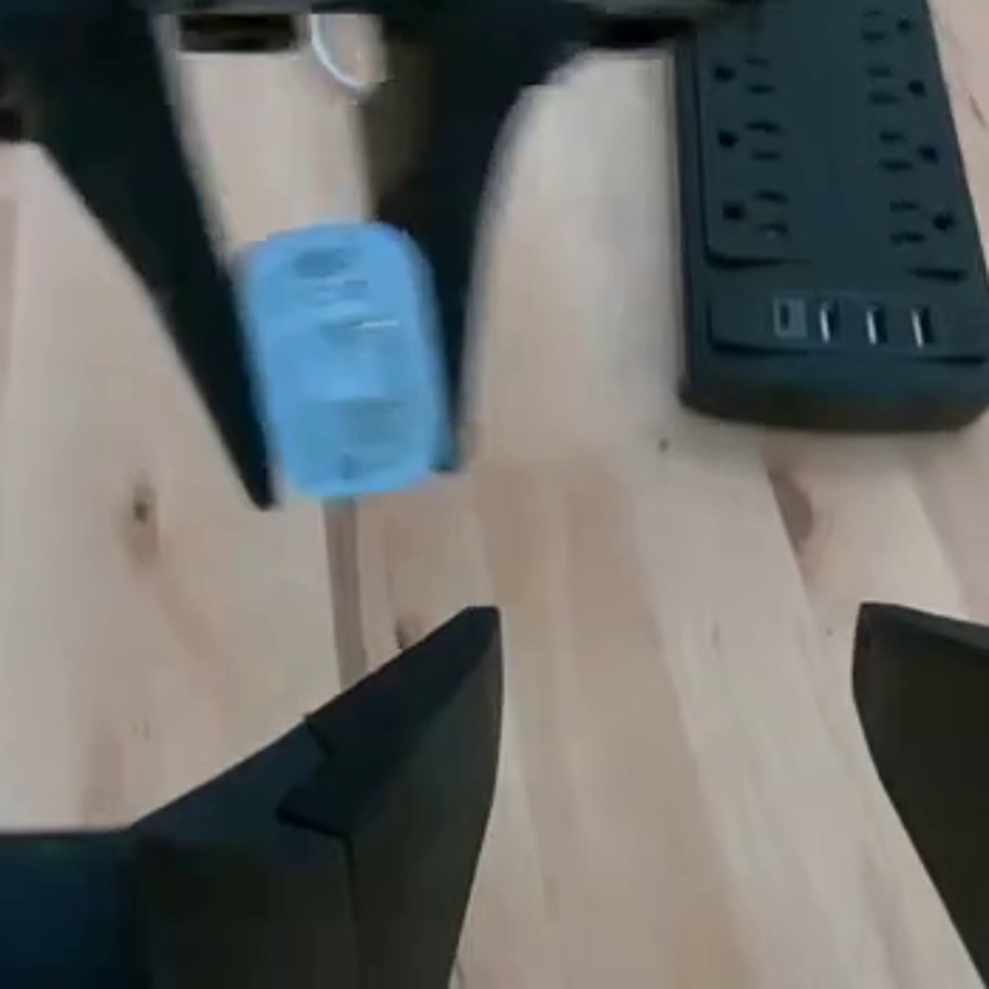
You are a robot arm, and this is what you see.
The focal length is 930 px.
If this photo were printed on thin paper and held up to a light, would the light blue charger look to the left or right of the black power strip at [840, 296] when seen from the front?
left

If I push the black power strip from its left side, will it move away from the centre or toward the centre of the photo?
away from the centre

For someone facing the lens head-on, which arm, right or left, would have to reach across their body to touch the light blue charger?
left

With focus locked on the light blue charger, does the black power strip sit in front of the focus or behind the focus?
behind the focus

